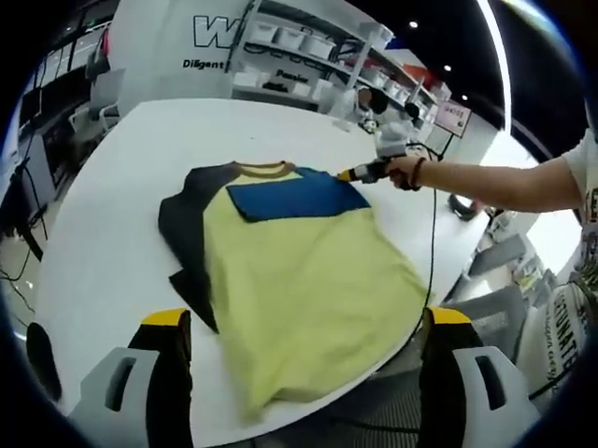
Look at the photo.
**Question:** What's the as-the-crow-flies distance from the spot at pixel (x=344, y=370) to the spot at pixel (x=368, y=279), in meters? Round it.
**Answer:** 0.14 m

**Question:** What distance is the spot at pixel (x=368, y=279) from the camera at, in meters? Round it.
**Answer:** 0.28 m

**Question:** How far from the camera would you say the spot at pixel (x=344, y=370) is, in meters? Round it.
**Answer:** 0.17 m

**Question:** The spot at pixel (x=180, y=256) — depth, in meters? Round it.
**Answer:** 0.20 m

**Question:** Measured from the camera, is the spot at pixel (x=230, y=247) farther than the spot at pixel (x=257, y=361)?
**Answer:** yep

**Question:** Depth to the spot at pixel (x=148, y=122), please. Use meters. Round it.
**Answer:** 0.44 m

